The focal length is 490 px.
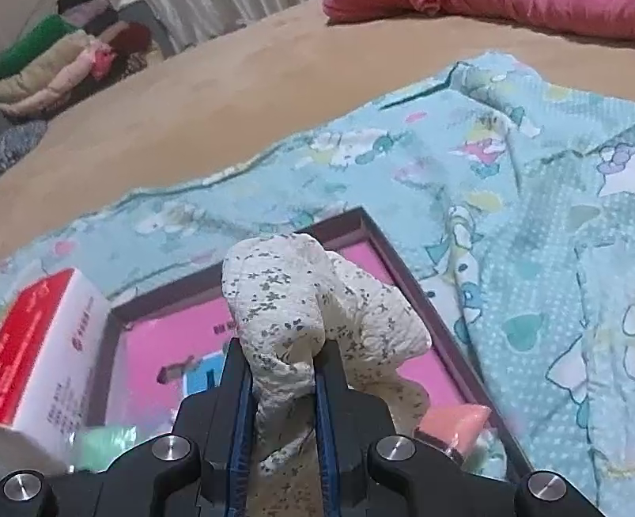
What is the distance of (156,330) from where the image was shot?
371 mm

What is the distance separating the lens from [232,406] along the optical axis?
0.300 ft

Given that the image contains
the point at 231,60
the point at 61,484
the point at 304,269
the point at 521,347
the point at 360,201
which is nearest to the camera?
the point at 61,484

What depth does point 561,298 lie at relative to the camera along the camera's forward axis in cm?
26.8

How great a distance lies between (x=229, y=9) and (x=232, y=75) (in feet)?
6.031

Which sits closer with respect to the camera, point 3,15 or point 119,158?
point 119,158

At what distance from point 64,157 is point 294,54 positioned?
58.4 centimetres

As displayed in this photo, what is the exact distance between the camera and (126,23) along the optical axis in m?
2.263

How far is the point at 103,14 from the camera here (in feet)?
7.020

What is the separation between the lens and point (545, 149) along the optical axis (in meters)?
0.375

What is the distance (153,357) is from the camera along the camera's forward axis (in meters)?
0.351

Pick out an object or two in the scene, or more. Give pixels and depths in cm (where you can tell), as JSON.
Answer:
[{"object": "cream speckled scrunchie", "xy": [314, 310], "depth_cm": 11.1}, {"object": "box", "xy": [411, 287]}]

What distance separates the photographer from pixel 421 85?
600mm

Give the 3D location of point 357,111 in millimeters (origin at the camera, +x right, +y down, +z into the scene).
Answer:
(52, -189, 610)

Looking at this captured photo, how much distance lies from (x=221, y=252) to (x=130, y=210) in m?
0.221

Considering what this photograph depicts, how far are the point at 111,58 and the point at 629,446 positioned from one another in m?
2.080

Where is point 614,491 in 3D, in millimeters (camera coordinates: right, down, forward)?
(134, 106, 171)

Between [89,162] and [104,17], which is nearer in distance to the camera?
[89,162]
